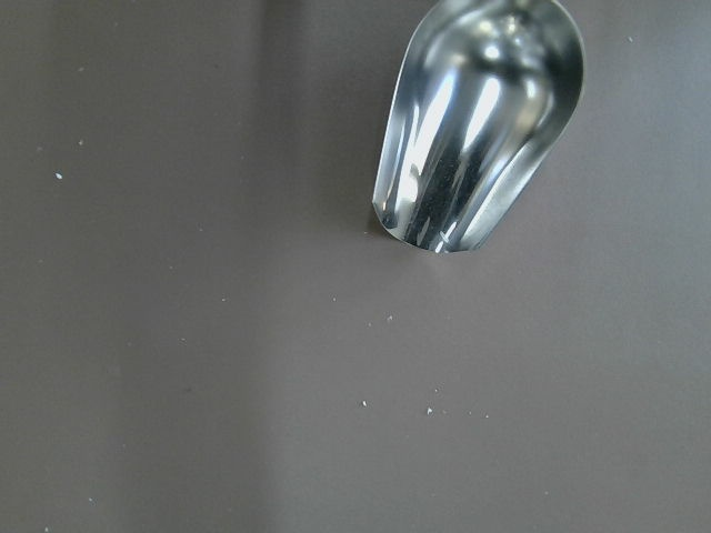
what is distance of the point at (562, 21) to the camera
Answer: Roughly 11.0 inches.
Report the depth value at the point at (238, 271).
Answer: Roughly 12.2 inches.
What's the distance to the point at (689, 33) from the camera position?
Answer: Roughly 12.6 inches.
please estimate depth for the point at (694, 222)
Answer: Roughly 12.8 inches.
